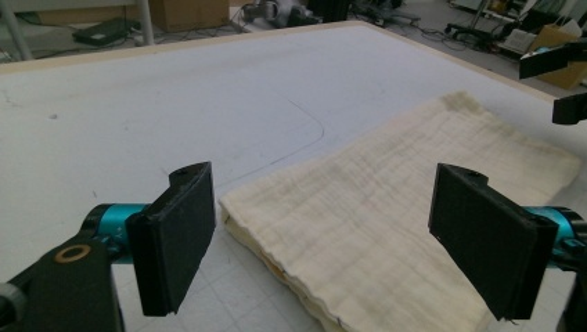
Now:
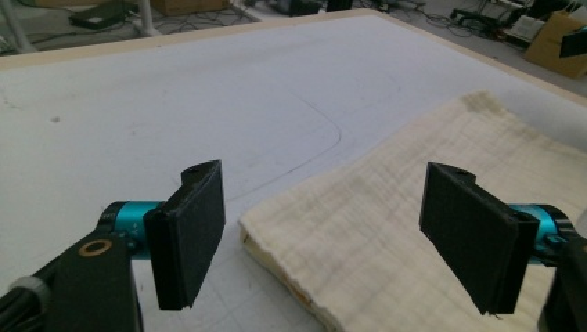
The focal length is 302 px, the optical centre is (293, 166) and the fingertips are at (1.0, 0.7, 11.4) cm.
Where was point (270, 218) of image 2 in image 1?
[249, 199]
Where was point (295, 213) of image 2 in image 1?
[273, 196]
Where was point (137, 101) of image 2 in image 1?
[132, 101]
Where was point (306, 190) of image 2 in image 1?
[285, 175]
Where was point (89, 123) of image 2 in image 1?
[85, 120]
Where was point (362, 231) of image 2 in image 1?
[336, 213]
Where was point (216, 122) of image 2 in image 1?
[206, 120]
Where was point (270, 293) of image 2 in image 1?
[249, 268]
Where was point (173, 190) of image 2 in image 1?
[160, 192]
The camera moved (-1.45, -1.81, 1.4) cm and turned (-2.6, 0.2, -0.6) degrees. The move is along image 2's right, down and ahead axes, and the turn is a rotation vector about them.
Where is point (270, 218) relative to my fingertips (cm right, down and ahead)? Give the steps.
Same point in image 1: (249, 199)
Lens distortion: small
Without the rotation = (249, 199) rotated by (2.6, -0.2, 0.6) degrees = (248, 185)
Shift in y = 185 - 218 = -33 px
Pixels from centre = 185 - 166 = 19 px
Depth = (focal length * move down - pixels from centre * move ahead) / shift = (302 * (-1.81) - 19 * 1.4) / (-33) = (-546.62 - 26.6) / (-33) = -573.22 / (-33) = 17.4 cm
Right of the camera = (x - centre x) * depth / focal length = (270 - 293) * 17.4 / 302 = -1.3 cm
Down from the camera = (y - centre y) * depth / focal length = (218 - 166) * 17.4 / 302 = 3.0 cm
Offset = (right, down, depth) - fingertips = (-1.3, 3.0, 17.4) - (1.0, 0.7, 11.4) = (-2.3, 2.3, 6.0) cm
If I closed now, would that point be between the fingertips? no
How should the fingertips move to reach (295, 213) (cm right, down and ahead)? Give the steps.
Same point in image 1: (273, 196)
Lens distortion: small
Without the rotation = (273, 196) rotated by (2.6, -0.2, 0.6) degrees = (272, 182)
Shift in y = 182 - 213 = -31 px
Pixels from centre = 182 - 166 = 16 px
Depth = (focal length * move down - pixels from centre * move ahead) / shift = (302 * (-1.81) - 16 * 1.4) / (-31) = (-546.62 - 22.4) / (-31) = -569.02 / (-31) = 18.4 cm
Right of the camera = (x - centre x) * depth / focal length = (295 - 293) * 18.4 / 302 = 0.1 cm
Down from the camera = (y - centre y) * depth / focal length = (213 - 166) * 18.4 / 302 = 2.9 cm
Offset = (right, down, depth) - fingertips = (0.1, 2.9, 18.4) - (1.0, 0.7, 11.4) = (-0.9, 2.2, 7.0) cm
If I closed now, would that point be between the fingertips? no
